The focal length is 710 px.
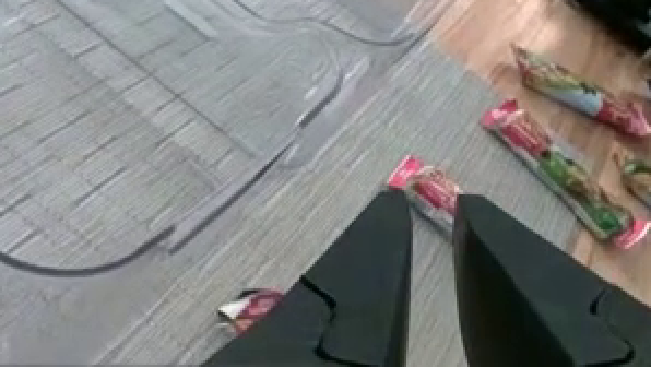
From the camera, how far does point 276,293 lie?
343 millimetres

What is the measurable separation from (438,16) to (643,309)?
0.500m

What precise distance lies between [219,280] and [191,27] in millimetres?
180

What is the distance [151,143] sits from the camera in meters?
0.372

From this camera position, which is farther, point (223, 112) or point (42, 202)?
point (223, 112)

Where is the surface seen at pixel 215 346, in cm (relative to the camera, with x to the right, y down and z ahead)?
(-4.7, 6.9, 31.7)

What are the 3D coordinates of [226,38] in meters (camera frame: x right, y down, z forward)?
(-0.063, -0.092, 0.448)

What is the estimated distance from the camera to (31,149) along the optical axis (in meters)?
0.342

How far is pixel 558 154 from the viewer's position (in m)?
0.490

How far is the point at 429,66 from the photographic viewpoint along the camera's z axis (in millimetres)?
522

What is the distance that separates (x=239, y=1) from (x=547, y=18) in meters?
0.332

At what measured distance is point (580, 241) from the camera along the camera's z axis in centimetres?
46.4

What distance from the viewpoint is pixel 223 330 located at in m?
0.323

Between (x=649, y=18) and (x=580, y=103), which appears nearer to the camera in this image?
(x=580, y=103)

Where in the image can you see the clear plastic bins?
[110, 16]

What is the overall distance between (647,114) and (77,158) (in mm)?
493

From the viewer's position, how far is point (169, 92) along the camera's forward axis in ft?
1.311

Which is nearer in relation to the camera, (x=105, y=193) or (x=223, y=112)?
(x=105, y=193)
